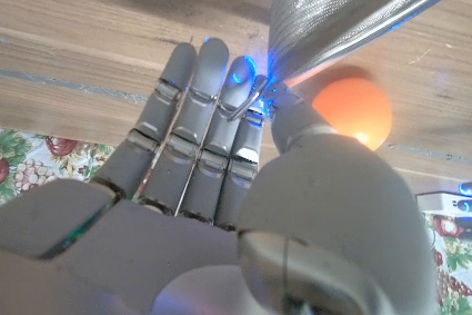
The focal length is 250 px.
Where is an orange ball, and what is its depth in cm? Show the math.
Position in the image: (352, 104)
Edges: (333, 83), (386, 137)
Apparent size = sqrt((386 - 333)^2 + (137 - 83)^2) = 76 px
True size: about 6.8 cm
Depth = focal length * true size / apparent size = 250 * 6.8 / 76 = 22.4 cm
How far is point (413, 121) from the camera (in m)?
0.32
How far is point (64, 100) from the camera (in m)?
0.36
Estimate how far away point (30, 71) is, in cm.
29.9
